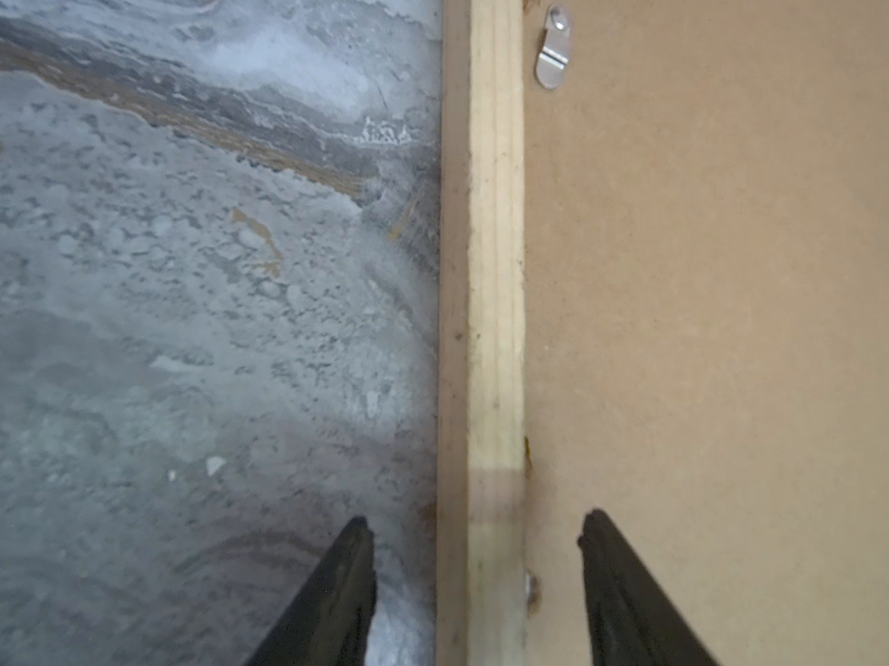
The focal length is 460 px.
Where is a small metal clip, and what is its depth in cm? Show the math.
Pixel: (554, 54)
Edges: (547, 88), (564, 7)
Span in the image = sqrt((564 - 547)^2 + (88 - 7)^2) = 83 px
True span ≈ 2.5 cm
Distance = focal length * true span / span in the image = 460 * 2.5 / 83 = 13.9 cm
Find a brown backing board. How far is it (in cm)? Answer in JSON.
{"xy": [797, 362], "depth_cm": 15.4}
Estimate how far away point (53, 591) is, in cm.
8.5
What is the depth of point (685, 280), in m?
0.140
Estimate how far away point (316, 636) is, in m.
0.065
